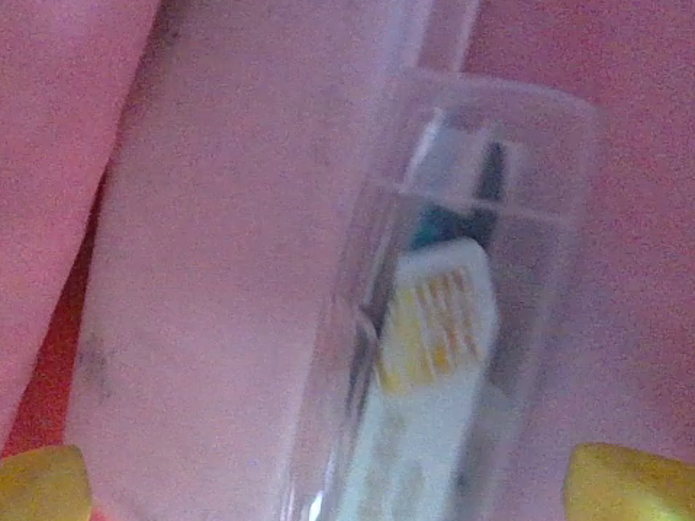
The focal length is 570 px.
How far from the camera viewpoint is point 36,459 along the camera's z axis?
0.269 feet

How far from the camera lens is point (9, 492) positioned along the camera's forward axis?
7.2 cm

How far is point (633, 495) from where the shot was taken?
0.076 m

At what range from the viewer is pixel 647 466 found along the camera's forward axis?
81 mm

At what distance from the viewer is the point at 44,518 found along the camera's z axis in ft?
0.257

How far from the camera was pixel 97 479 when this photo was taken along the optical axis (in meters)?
0.151

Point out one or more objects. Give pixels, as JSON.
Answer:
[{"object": "clear case", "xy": [431, 346]}]

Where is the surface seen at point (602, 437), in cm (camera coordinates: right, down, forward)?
(4.4, 3.0, 9.9)

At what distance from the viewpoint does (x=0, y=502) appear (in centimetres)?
6.9

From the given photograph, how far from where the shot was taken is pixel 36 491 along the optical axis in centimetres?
7.6
